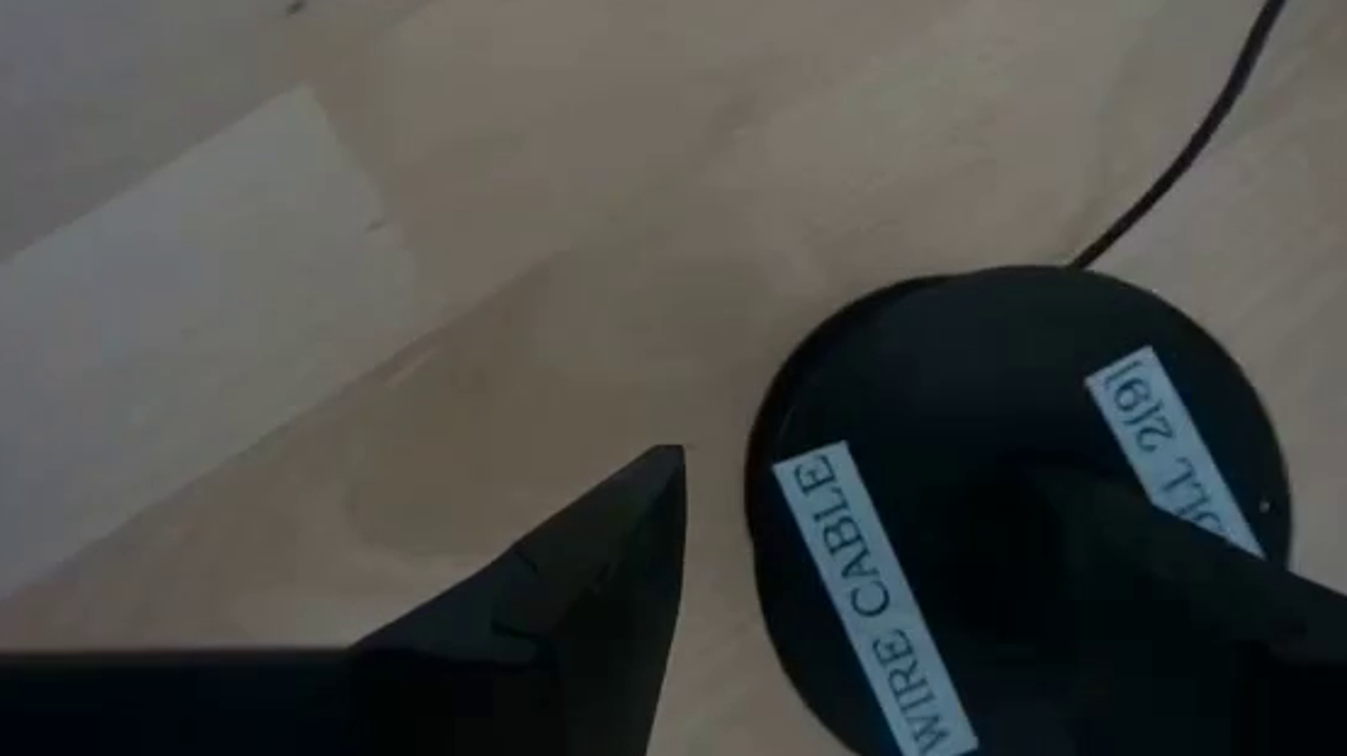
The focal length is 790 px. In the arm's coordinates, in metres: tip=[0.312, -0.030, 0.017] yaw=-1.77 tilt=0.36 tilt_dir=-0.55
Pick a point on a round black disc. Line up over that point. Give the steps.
Round black disc: pixel (1017, 511)
Spot straight below the gripper: (841, 482)
Error right in the picture ~ 0.019 m
Error up in the picture ~ -0.001 m
Picture right, in the arm's axes = (cos(yaw), sin(yaw)) = (cos(-1.77), sin(-1.77)) = (-0.198, -0.980)
Picture up, in the arm's axes = (-sin(yaw), cos(yaw)) = (0.980, -0.198)
Move = error right * picture right + error up * picture up = 0.019 * (-0.198, -0.980) + (-0.001) * (0.980, -0.198) = (-0.005, -0.018) m
New position = tip + move = (0.312, -0.030) + (-0.005, -0.018) = (0.307, -0.048) m
Distance to move = sqrt((-0.005)**2 + (-0.018)**2) = 0.019 m
Already lined up (within 0.02 m)? 0.019 < 0.02, so yes
